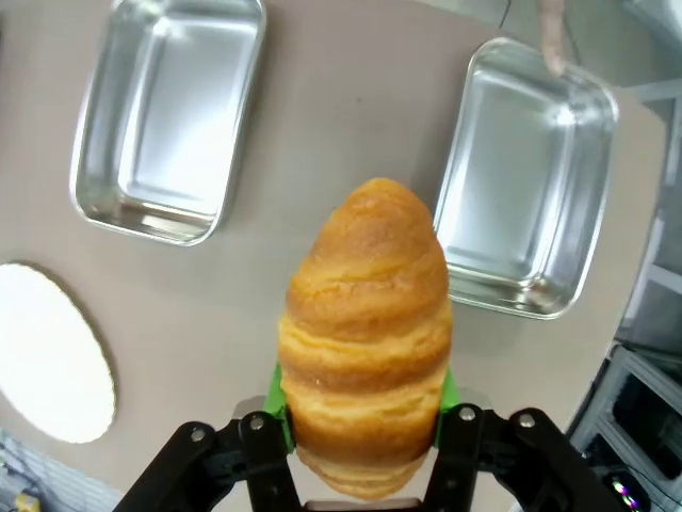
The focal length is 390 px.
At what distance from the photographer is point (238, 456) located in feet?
0.32

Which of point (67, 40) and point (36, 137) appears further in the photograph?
point (36, 137)

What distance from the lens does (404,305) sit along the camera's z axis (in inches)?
4.08

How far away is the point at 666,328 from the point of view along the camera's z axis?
1.19 meters

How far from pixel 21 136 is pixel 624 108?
589mm

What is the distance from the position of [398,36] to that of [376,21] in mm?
21

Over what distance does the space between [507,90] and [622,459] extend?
1368 mm

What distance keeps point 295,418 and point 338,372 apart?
1.01 inches

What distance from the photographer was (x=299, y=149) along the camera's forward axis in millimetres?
286

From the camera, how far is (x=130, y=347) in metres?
0.33

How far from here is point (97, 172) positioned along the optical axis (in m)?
0.26

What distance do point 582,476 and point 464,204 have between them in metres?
0.24

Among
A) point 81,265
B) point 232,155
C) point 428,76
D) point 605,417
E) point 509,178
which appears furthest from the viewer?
point 605,417

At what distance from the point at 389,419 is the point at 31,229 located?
1.292 feet

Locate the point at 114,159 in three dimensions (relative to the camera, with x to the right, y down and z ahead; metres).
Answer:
(-0.191, -0.088, 0.278)

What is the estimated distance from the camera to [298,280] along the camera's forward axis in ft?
0.39

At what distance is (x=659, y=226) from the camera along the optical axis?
1097 mm

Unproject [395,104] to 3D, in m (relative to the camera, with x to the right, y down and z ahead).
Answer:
(0.042, -0.122, 0.276)

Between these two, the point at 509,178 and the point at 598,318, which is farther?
the point at 598,318

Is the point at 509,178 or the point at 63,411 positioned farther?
the point at 63,411

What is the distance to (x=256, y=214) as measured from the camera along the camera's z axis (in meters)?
0.30

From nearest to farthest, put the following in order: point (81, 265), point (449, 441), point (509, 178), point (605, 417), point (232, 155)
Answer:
point (449, 441) < point (232, 155) < point (509, 178) < point (81, 265) < point (605, 417)

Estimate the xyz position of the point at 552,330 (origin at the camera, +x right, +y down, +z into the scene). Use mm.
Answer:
(197, 62, 320)
